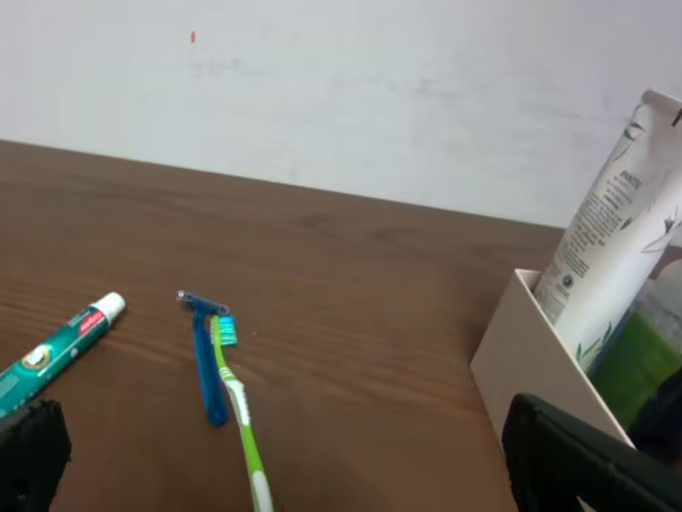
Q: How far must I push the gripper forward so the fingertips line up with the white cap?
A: About 22.4 cm, forward only.
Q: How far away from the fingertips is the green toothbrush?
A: About 26.7 cm from the green toothbrush.
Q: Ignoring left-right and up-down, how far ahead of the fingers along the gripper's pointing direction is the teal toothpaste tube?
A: About 14.7 cm, forward only.
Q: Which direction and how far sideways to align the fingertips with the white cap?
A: For the white cap: 12.2 cm to the left.
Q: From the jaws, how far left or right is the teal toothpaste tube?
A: Looks like 15.8 cm to the left.
